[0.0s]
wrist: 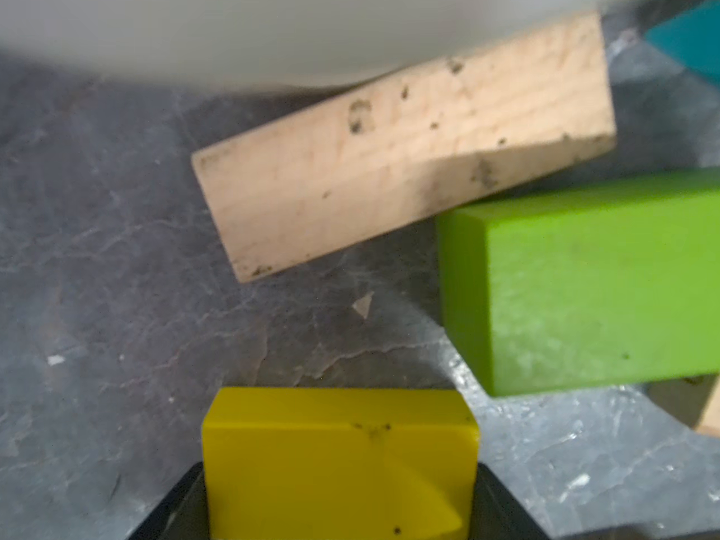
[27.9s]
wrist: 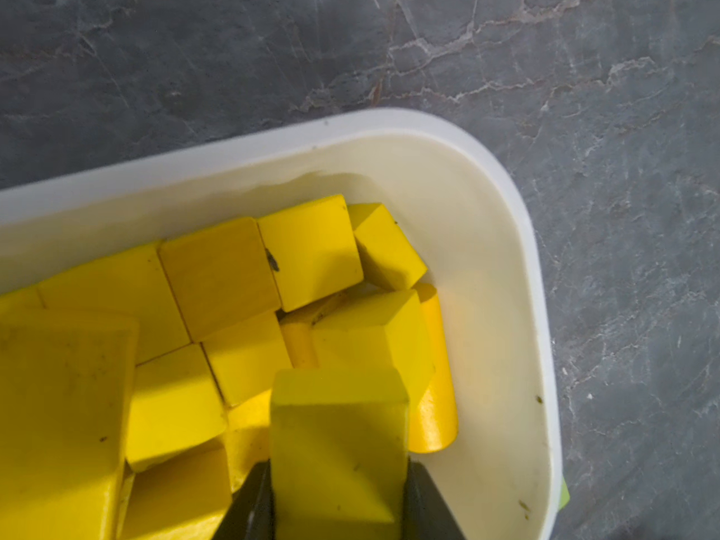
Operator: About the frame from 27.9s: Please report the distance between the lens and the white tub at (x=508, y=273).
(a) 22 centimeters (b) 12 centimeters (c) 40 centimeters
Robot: (b)
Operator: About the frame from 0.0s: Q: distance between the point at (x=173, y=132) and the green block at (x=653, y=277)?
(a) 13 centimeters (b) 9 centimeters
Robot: (b)
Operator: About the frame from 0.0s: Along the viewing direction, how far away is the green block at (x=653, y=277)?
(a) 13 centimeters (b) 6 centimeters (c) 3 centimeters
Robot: (b)
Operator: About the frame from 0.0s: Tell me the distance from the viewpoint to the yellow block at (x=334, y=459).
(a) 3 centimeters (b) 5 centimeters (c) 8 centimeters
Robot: (c)
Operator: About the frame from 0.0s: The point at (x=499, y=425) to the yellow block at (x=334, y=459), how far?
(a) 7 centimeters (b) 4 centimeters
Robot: (b)
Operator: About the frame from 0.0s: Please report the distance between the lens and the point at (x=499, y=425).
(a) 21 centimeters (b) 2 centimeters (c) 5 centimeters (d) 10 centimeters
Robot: (d)
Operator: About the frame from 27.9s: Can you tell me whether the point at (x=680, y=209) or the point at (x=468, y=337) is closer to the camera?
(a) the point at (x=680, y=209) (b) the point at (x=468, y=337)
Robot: (b)
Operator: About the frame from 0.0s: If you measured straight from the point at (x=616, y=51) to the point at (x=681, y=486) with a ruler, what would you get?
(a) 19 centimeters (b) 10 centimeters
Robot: (b)
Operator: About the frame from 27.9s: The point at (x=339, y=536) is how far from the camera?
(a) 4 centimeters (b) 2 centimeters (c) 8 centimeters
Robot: (c)
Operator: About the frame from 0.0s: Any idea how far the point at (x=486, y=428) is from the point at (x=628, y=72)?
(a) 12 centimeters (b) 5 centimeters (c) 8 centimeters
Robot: (c)
